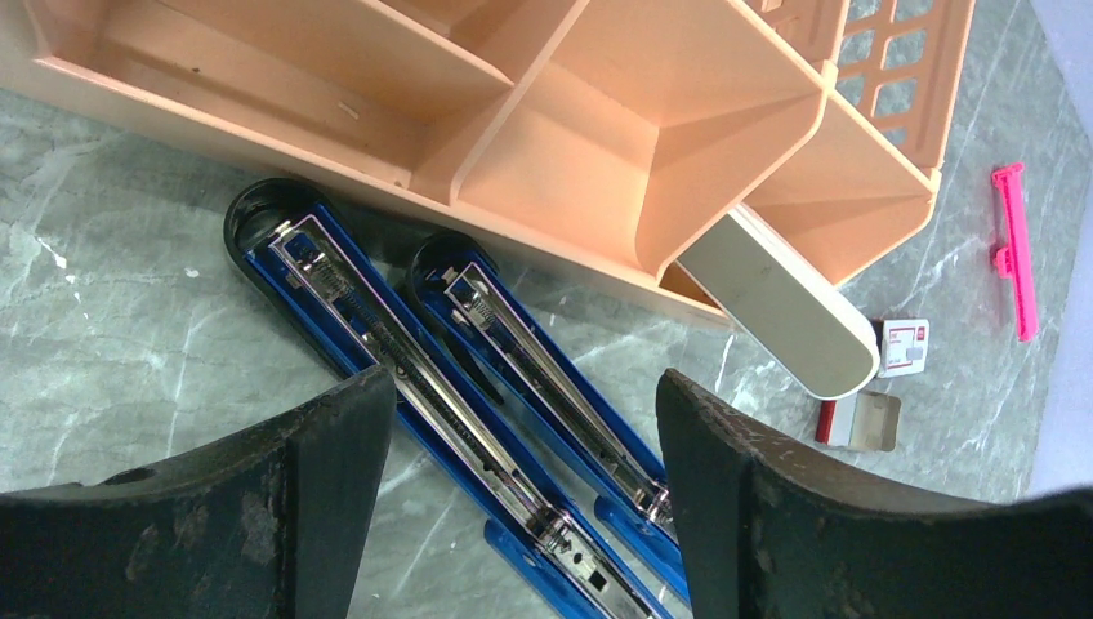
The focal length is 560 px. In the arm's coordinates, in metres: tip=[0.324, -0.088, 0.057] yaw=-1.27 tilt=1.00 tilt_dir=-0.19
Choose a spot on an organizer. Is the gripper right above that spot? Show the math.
Organizer: pixel (560, 125)
Spot straight below the gripper: (463, 363)
Gap right in the image ≈ 0.028 m
Gap up in the image ≈ 0.077 m
Image right, in the arm's axes = (cos(yaw), sin(yaw)) = (cos(-1.27), sin(-1.27)) = (0.296, -0.955)
Image up, in the arm's axes = (-sin(yaw), cos(yaw)) = (0.955, 0.296)
Move = gap right * image right + gap up * image up = 0.028 * (0.296, -0.955) + 0.077 * (0.955, 0.296) = (0.082, -0.004) m
New position = tip + move = (0.324, -0.088) + (0.082, -0.004) = (0.406, -0.092) m
Length of the move = sqrt(0.082^2 + (-0.004)^2) = 0.082 m
Lined up (within 0.02 m)? 0.082 >= 0.02, so no
